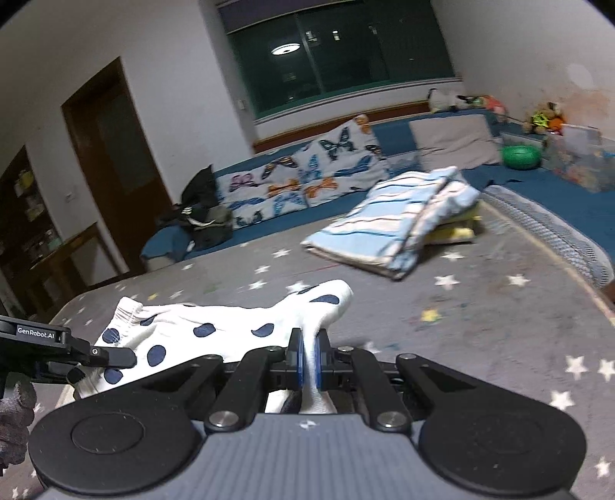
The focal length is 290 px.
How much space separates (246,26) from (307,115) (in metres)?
1.170

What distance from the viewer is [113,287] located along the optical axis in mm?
653

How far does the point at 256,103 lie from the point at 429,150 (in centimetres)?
170.9

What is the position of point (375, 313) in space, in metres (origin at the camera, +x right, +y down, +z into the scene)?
(0.073, 0.051, 0.298)

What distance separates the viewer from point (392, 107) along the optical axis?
2.019m

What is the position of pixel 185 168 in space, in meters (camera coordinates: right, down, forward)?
(-0.989, -0.794, 2.090)

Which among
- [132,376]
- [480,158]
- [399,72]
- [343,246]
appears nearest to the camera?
[132,376]

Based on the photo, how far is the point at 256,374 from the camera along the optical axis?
7.8 cm

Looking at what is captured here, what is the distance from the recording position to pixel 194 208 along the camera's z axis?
1.733 metres

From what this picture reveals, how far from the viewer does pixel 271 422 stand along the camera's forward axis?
58 mm

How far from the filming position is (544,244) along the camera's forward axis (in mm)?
286

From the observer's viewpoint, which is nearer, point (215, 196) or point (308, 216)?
point (308, 216)

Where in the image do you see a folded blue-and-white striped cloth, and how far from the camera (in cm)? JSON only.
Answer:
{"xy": [399, 219], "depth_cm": 34.8}

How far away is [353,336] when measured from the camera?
278mm

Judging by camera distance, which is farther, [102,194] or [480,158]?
[102,194]

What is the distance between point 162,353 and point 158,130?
236.2 cm

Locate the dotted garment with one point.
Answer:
(216,330)

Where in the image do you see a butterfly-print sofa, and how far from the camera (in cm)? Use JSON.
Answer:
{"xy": [307, 173], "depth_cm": 181.3}

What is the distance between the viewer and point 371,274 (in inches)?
14.27

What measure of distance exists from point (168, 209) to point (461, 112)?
8.314 ft
